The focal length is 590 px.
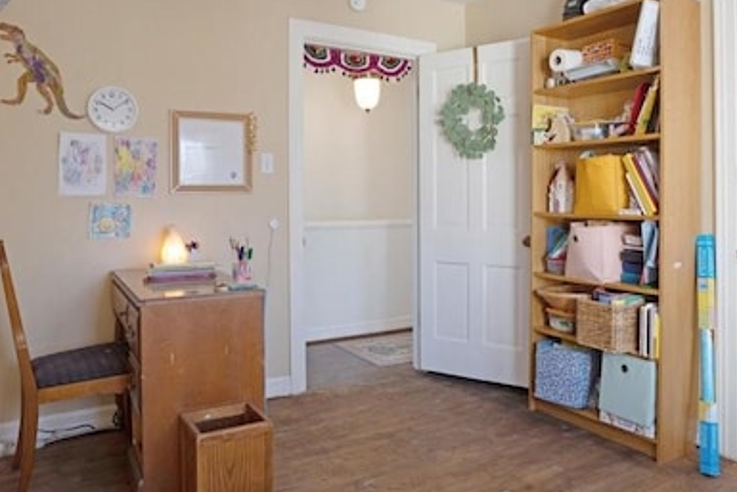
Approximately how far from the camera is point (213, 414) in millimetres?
2260

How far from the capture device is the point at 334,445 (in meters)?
2.85

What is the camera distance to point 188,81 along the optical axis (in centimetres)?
319

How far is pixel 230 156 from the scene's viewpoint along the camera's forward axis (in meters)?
3.33

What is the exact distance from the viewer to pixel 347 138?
16.6ft

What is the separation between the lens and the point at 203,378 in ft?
7.46

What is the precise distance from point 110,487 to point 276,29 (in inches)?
96.2

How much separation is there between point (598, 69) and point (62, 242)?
2.76 metres

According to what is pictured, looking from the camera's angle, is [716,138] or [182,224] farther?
[182,224]

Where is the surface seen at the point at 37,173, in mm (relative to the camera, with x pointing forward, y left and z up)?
(2903, 1564, 353)

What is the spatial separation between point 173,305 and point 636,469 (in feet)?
6.59

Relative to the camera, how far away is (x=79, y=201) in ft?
9.81

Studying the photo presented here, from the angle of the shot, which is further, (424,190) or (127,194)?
(424,190)

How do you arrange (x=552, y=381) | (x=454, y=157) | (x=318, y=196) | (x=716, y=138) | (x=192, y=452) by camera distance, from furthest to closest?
1. (x=318, y=196)
2. (x=454, y=157)
3. (x=552, y=381)
4. (x=716, y=138)
5. (x=192, y=452)

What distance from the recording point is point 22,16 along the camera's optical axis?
283cm

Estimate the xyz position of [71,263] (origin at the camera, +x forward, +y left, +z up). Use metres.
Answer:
(3.00, 1.44, -0.08)

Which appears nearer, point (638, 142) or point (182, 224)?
point (638, 142)

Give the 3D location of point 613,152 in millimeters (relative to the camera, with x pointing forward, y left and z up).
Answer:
(2945, -1266, 485)

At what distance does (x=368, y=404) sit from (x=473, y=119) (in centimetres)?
180

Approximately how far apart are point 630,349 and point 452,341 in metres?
1.35

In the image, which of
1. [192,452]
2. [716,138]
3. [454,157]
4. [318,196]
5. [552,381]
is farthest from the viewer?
[318,196]

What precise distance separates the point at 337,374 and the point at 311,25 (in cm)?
222

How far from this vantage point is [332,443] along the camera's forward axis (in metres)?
2.87
